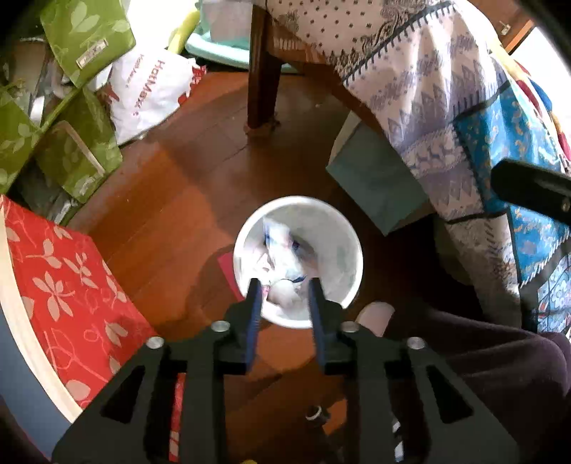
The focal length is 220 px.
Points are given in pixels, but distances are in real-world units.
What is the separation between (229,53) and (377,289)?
0.88 meters

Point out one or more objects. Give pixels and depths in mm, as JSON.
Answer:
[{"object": "glossy red-brown wooden floor", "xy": [171, 199], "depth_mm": 484}, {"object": "white round plastic bin", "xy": [352, 250], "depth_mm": 320}]

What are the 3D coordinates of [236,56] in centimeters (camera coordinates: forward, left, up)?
(56.6, 17.1, 60.0)

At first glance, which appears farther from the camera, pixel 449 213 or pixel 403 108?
pixel 449 213

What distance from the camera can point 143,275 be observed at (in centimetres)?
42.9

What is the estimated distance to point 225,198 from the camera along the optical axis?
0.51m

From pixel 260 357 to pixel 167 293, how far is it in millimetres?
255

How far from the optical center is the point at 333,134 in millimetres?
608

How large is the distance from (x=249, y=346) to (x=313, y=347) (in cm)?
44.6

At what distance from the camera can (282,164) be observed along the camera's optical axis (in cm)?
55.3

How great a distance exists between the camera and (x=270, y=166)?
0.55m

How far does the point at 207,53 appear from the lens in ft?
1.73

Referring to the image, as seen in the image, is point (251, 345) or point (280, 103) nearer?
point (251, 345)

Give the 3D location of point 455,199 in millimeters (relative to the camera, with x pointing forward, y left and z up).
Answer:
(207, -207, 38)

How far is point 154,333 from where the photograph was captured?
387 mm

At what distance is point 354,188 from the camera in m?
0.52

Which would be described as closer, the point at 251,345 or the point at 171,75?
the point at 251,345

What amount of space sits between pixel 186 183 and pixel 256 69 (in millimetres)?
318
